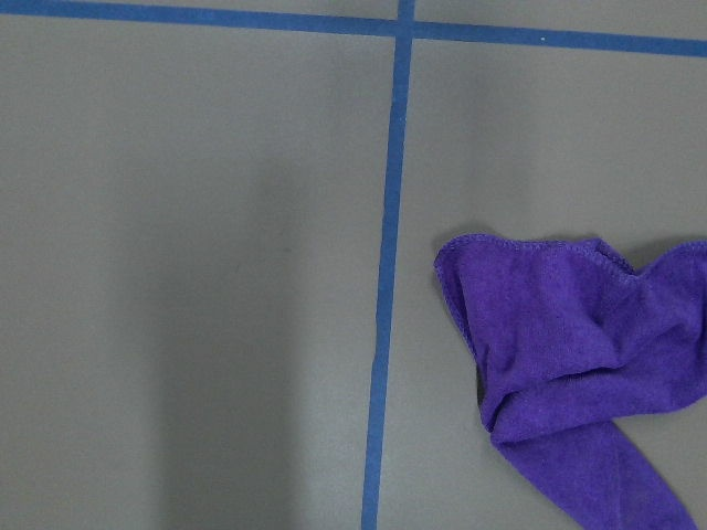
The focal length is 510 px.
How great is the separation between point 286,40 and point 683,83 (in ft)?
0.80

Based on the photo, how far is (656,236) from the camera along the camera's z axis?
1.036 feet

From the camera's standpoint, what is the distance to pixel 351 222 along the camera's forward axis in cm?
31.6

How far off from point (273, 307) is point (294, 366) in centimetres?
3.9

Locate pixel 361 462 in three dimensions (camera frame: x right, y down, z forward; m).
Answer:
(0.004, 0.126, 0.324)

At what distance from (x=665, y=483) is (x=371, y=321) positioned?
20.9 cm

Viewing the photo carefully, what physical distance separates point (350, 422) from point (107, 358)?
0.16m

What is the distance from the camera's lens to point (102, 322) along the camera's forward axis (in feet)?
1.05

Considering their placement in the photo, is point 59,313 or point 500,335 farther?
point 59,313

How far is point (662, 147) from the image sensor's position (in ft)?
1.02

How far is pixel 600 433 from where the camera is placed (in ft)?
1.02

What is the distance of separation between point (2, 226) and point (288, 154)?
7.26 inches

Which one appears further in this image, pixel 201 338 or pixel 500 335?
pixel 201 338

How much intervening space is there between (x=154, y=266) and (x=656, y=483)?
0.34 meters

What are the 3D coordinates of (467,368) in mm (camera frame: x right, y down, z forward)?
(71, 66, 322)

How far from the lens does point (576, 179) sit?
314 millimetres

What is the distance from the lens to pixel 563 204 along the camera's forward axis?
315mm

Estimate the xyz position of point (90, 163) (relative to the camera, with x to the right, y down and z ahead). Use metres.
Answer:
(-0.163, -0.061, 0.315)

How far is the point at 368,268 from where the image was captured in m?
0.32

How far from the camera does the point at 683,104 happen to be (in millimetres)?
310
